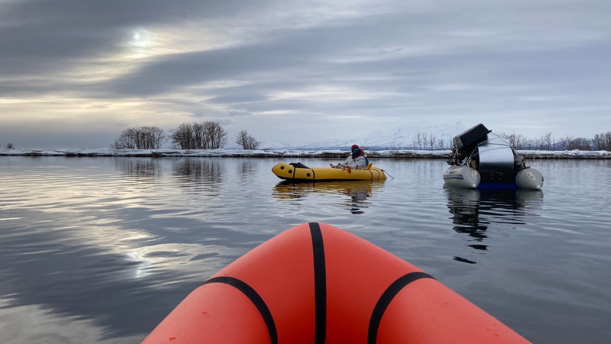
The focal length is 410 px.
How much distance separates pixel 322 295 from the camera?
8.05 ft

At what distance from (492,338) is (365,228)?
535 cm

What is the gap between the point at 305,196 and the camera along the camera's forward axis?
12.3m

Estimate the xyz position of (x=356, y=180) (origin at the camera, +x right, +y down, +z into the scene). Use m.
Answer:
(2.23, 0.36, 17.75)

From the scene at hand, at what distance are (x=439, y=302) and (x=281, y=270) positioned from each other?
0.90m

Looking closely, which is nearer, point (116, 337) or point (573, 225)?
point (116, 337)

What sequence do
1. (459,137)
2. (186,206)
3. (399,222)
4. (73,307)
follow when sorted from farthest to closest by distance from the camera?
(459,137), (186,206), (399,222), (73,307)

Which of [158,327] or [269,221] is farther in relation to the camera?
[269,221]

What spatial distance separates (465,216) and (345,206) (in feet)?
9.14

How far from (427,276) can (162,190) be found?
12.6m

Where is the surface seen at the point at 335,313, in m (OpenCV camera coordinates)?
(0.18, 0.85, 2.46)

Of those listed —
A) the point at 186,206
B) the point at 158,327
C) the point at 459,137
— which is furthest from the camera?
the point at 459,137

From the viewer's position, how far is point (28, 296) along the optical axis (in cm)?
390

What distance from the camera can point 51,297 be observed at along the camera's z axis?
388cm

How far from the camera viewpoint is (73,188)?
14.0 m

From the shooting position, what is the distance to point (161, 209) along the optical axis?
30.7ft

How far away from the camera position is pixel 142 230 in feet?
22.9

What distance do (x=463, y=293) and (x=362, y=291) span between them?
201 cm

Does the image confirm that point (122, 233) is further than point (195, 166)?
No

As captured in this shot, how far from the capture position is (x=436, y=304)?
2.18 m

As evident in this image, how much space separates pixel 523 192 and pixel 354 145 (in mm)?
6812

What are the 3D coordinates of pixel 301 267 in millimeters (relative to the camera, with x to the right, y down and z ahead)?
(-27, 578, 2479)

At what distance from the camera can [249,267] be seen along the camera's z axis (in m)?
2.45
